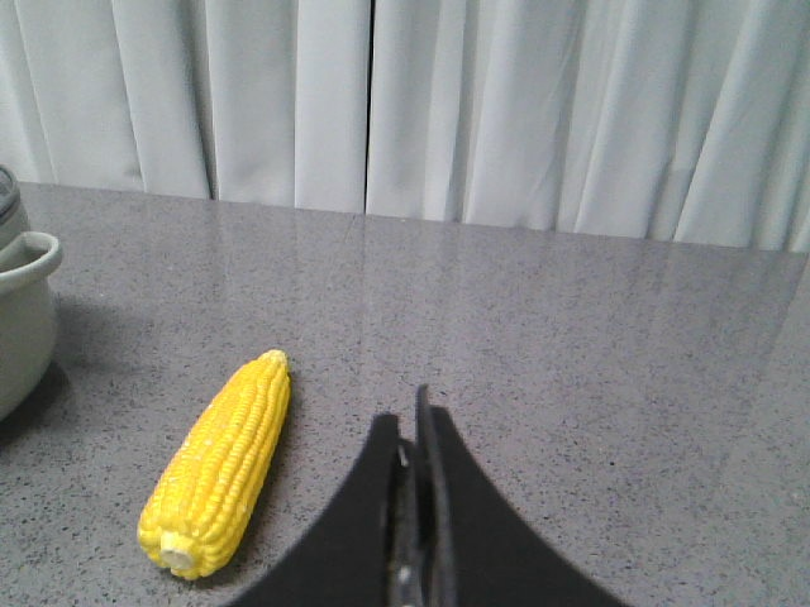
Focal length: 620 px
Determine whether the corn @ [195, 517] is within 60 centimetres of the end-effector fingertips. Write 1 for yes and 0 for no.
1

